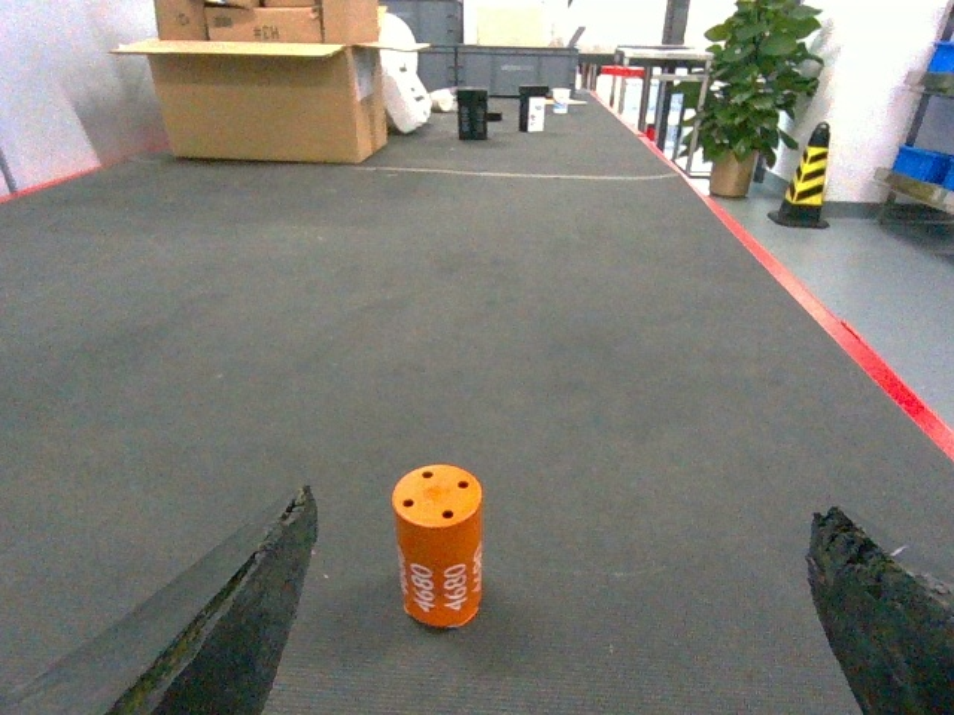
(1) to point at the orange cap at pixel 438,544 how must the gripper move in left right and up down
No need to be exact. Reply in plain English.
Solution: 4 cm left and 15 cm down to line up with the orange cap at pixel 438,544.
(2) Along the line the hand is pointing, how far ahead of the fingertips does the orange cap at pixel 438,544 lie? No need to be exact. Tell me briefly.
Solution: About 13 cm along the axis.
